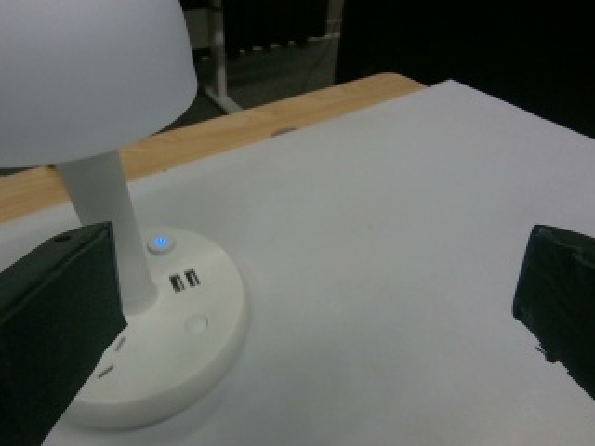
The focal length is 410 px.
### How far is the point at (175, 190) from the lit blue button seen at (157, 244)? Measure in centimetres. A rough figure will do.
10 cm

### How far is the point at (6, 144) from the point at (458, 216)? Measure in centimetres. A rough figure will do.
30 cm

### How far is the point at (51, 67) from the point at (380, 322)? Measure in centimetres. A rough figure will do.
21 cm

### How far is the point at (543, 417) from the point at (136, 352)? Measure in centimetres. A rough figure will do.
21 cm

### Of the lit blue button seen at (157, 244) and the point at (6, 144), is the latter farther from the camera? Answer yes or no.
no

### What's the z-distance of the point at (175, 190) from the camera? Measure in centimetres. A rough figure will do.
33 cm

